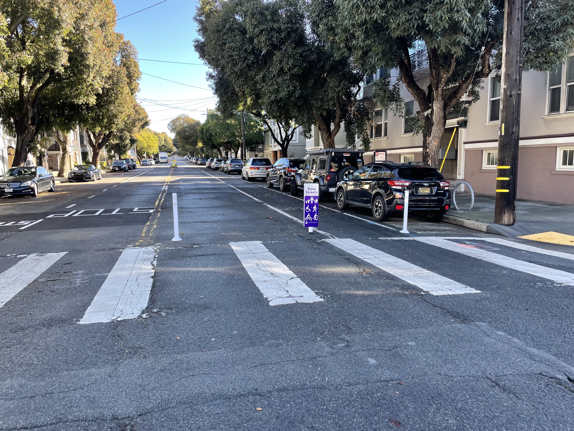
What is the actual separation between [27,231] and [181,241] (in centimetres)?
441

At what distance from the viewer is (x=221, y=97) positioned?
26500 mm

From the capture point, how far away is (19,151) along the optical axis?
22.4 metres

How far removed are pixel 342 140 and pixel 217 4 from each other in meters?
15.2

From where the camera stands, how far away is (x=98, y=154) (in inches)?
1891

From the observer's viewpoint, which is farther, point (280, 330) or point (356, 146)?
point (356, 146)

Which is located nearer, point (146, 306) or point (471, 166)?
point (146, 306)

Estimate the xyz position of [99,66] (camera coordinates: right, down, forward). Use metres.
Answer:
(-9.72, -7.73, 21.25)

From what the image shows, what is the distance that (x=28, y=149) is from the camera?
82.4ft

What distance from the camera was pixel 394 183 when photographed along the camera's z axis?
10.8 m

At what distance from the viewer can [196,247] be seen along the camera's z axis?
26.5 ft

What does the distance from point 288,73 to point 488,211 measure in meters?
10.9

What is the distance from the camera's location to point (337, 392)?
309cm

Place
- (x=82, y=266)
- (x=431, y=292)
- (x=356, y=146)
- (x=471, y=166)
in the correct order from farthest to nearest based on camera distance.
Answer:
(x=356, y=146) → (x=471, y=166) → (x=82, y=266) → (x=431, y=292)

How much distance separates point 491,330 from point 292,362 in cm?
214

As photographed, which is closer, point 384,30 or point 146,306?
point 146,306

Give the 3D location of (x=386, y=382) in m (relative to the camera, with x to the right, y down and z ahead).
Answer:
(0.78, 1.31, 3.22)

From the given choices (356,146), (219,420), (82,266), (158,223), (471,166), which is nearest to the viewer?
(219,420)

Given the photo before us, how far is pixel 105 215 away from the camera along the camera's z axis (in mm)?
12711

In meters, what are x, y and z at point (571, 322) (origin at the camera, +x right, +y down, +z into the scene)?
(3.04, 1.14, 4.38)

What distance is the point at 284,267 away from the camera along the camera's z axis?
6.54 m

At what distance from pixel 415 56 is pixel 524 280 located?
16.5 meters

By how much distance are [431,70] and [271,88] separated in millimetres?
8250
